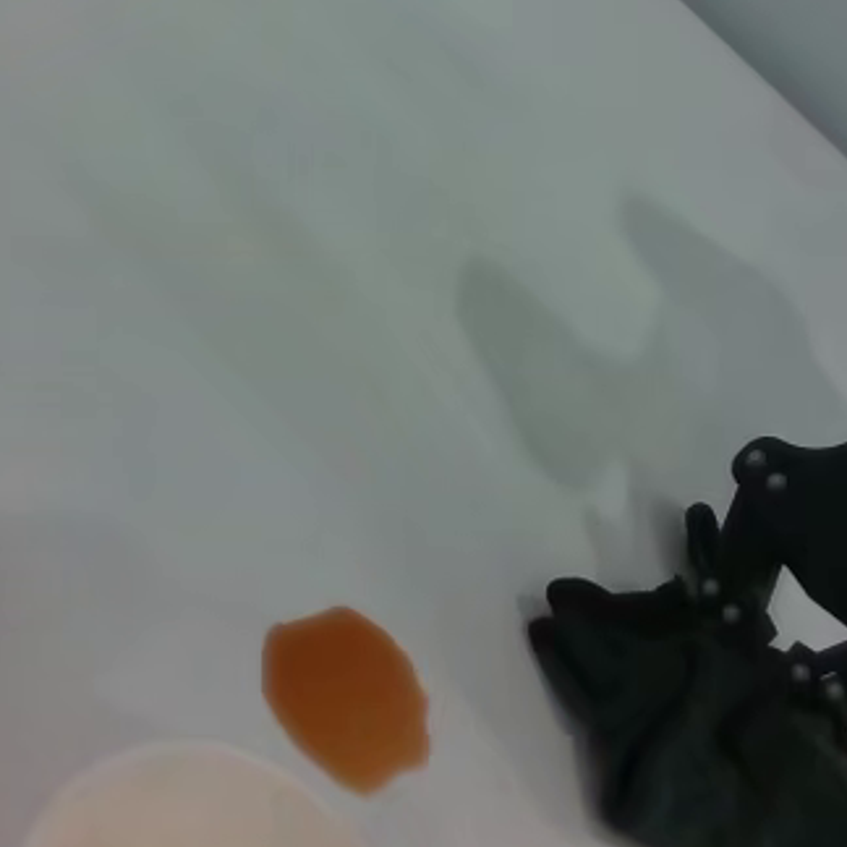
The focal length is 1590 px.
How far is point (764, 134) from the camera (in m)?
0.831
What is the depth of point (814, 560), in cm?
44.2
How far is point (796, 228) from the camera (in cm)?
76.8
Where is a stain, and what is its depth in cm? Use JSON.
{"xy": [341, 686], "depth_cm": 40.4}
